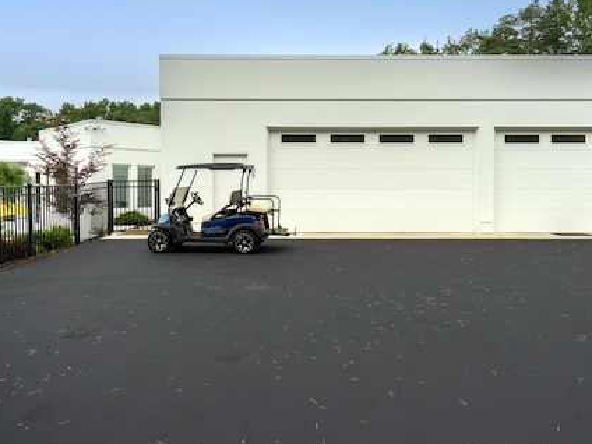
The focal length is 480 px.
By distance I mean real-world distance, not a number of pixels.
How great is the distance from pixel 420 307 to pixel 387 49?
35.5 m

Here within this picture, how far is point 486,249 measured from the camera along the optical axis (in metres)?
10.0

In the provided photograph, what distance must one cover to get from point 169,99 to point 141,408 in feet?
34.5

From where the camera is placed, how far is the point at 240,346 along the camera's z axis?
14.0ft

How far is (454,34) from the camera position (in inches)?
1557

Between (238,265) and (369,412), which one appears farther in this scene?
(238,265)

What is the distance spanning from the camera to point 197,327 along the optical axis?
487cm

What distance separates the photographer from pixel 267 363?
3871 mm

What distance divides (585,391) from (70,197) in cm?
1108

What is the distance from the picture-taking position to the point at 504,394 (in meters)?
3.28

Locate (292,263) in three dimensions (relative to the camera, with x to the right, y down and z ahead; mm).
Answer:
(-59, 712, 8545)

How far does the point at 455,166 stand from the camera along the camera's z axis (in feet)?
41.4

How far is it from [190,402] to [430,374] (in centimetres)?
173

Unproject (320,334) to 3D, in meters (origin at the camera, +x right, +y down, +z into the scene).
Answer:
(0.23, 1.05, 4.60)

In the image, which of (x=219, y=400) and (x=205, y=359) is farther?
(x=205, y=359)

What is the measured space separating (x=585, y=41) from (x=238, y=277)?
4052 centimetres

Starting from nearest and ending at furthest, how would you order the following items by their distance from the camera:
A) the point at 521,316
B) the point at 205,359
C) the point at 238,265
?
the point at 205,359 < the point at 521,316 < the point at 238,265

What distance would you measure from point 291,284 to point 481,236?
7017 mm

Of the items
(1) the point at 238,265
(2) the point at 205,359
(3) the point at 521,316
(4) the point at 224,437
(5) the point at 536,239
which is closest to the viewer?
(4) the point at 224,437

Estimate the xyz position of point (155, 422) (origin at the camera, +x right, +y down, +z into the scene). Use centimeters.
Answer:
(-83, 118, 295)

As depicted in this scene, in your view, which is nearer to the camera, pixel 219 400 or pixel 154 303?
pixel 219 400

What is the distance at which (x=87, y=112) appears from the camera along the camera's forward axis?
211 feet

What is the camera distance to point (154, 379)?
3.59 m
